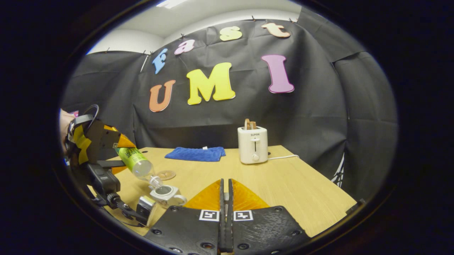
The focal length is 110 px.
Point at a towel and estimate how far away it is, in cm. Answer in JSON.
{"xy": [210, 155], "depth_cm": 60.2}
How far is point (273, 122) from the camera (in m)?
0.632
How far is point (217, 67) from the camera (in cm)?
68.3
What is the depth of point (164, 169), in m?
0.430
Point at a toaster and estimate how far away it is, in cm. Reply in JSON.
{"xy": [253, 137], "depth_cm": 44.4}
